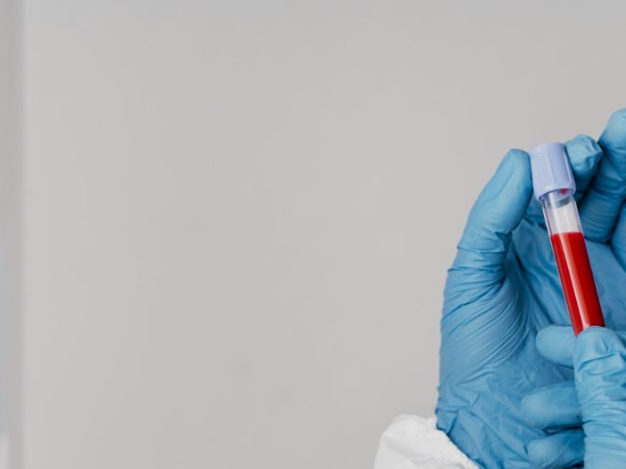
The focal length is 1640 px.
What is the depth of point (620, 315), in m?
0.717
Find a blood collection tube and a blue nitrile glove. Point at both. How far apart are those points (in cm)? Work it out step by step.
Blood collection tube: pixel (566, 234), depth ≈ 66.5 cm
Blue nitrile glove: pixel (532, 290), depth ≈ 73.7 cm
Offset in the image plane ≈ 1.7 cm
Depth offset = 73.7 − 66.5 = 7.2 cm
Straight-line distance = √(offset in the image plane² + depth offset²) = √(1.7² + 7.2²) = 7.4 cm
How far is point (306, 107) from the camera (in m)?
0.932
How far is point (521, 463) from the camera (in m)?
0.698
